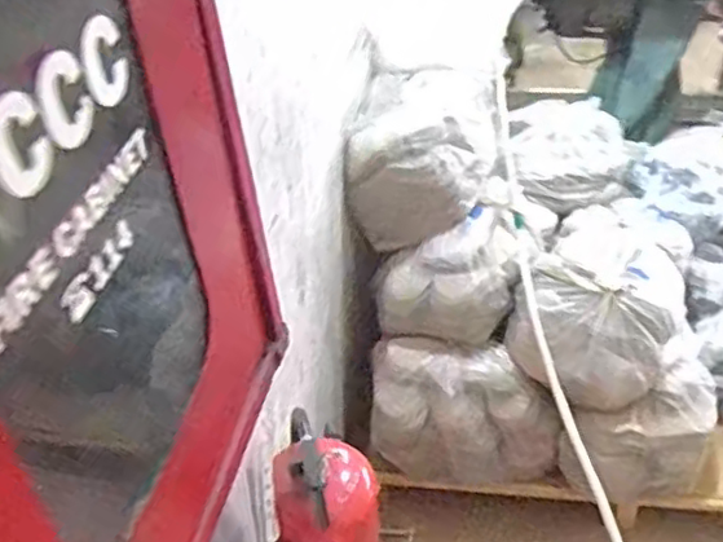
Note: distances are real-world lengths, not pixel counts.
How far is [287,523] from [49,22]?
0.820 meters

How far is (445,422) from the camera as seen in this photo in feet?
5.428

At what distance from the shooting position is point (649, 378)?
1561 mm

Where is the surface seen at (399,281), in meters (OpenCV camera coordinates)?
(0.081, 0.022, 1.717)

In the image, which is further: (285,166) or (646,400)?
(646,400)

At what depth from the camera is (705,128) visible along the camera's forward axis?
87.24 inches

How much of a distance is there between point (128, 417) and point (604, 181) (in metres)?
1.745

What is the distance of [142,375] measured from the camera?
44.6cm

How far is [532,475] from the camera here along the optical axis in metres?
1.641

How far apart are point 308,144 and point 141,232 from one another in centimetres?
103.4

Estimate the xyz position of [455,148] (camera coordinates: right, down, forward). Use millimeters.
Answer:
(198, -257, 1669)

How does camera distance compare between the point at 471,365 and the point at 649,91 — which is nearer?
the point at 471,365

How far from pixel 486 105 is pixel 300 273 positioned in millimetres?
727

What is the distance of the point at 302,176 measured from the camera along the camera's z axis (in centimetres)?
143.2

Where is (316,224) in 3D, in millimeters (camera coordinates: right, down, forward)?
(-87, -90, 1560)

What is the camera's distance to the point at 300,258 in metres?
1.469

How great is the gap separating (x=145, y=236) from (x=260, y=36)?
77.6 centimetres

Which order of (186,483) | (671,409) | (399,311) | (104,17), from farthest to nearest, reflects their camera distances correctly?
(399,311) > (671,409) > (186,483) > (104,17)

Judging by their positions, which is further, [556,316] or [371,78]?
[371,78]

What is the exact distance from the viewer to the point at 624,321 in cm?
154.9

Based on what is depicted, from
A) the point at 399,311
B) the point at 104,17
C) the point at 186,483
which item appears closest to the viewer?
the point at 104,17

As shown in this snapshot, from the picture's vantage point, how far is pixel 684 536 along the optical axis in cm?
168.9

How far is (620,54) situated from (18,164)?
2634 mm
